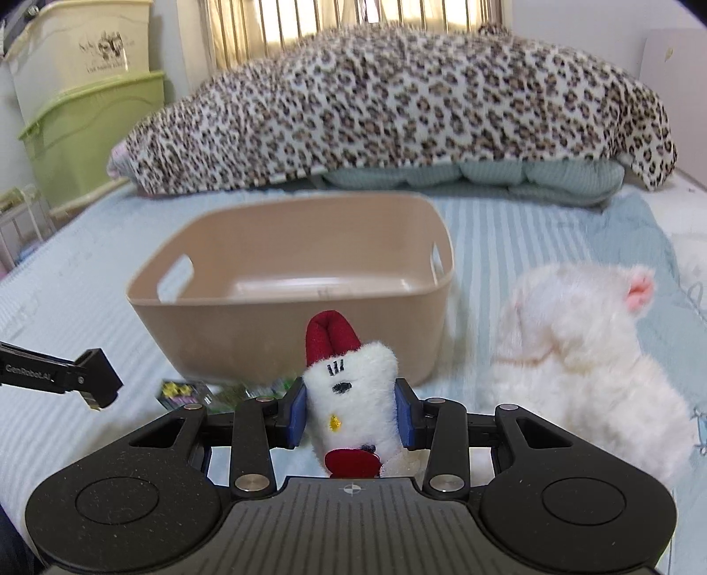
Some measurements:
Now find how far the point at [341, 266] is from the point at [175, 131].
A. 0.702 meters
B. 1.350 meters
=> A. 0.702 meters
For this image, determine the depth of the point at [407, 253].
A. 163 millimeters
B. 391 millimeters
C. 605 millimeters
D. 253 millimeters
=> B. 391 millimeters
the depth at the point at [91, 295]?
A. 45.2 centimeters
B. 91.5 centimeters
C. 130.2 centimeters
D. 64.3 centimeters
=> A. 45.2 centimeters
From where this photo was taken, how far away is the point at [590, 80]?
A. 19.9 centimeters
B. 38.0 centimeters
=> B. 38.0 centimeters
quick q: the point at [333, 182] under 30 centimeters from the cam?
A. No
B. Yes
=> A. No
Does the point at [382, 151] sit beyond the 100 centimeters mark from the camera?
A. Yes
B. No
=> B. No
